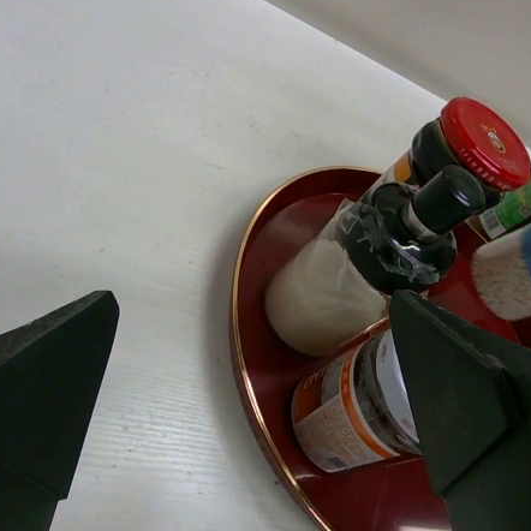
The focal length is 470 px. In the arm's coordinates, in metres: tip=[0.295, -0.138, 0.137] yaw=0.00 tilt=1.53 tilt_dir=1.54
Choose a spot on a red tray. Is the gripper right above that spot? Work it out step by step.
Red tray: at (388, 495)
Where the gripper would land: (137, 410)
Gap right in the picture ≈ 0.154 m
Gap up in the picture ≈ -0.029 m
Picture right, in the arm's axes = (cos(yaw), sin(yaw)) = (cos(0.00), sin(0.00)) = (1.000, 0.000)
Picture up, in the arm's axes = (-sin(yaw), cos(yaw)) = (0.000, 1.000)
Move = gap right × picture right + gap up × picture up = 0.154 × (1.000, 0.000) + (-0.029) × (0.000, 1.000) = (0.154, -0.029) m
Target = tip + move = (0.295, -0.138) + (0.154, -0.029) = (0.449, -0.167) m
Length of the move = √(0.154² + (-0.029)²) = 0.157 m
Lined up (within 0.02 m)? 0.157 ≥ 0.02, so no
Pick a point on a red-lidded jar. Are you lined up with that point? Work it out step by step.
Red-lidded jar: at (471, 137)
Where the gripper would land: (137, 410)
Gap right in the picture ≈ 0.123 m
Gap up in the picture ≈ 0.127 m
Picture right, in the arm's axes = (cos(yaw), sin(yaw)) = (cos(0.00), sin(0.00)) = (1.000, 0.000)
Picture up, in the arm's axes = (-sin(yaw), cos(yaw)) = (0.000, 1.000)
Move = gap right × picture right + gap up × picture up = 0.123 × (1.000, 0.000) + 0.127 × (0.000, 1.000) = (0.123, 0.127) m
Target = tip + move = (0.295, -0.138) + (0.123, 0.127) = (0.418, -0.011) m
Length of the move = √(0.123² + 0.127²) = 0.177 m
Lined up (within 0.02 m)? 0.177 ≥ 0.02, so no
